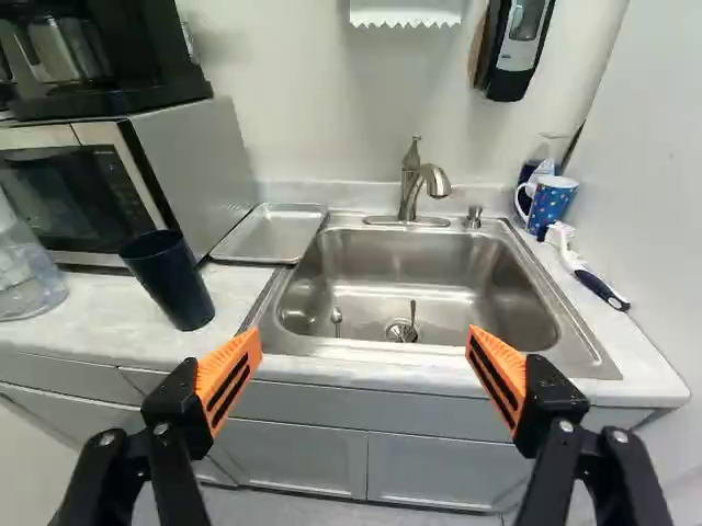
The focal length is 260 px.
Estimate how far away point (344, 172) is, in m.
0.839
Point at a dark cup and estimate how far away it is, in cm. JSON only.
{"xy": [159, 260], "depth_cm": 38.0}
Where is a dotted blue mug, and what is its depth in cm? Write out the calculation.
Pixel: (554, 192)
Edge pixels: (538, 177), (558, 219)
Apparent size = sqrt((558 - 538)^2 + (219 - 177)^2) = 47 px
True size: about 12.6 cm
Distance = focal length * true size / apparent size = 260 * 12.6 / 47 = 69.7 cm
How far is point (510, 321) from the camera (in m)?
0.639
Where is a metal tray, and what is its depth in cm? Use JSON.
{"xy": [274, 236], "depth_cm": 74.3}
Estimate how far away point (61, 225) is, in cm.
52.9
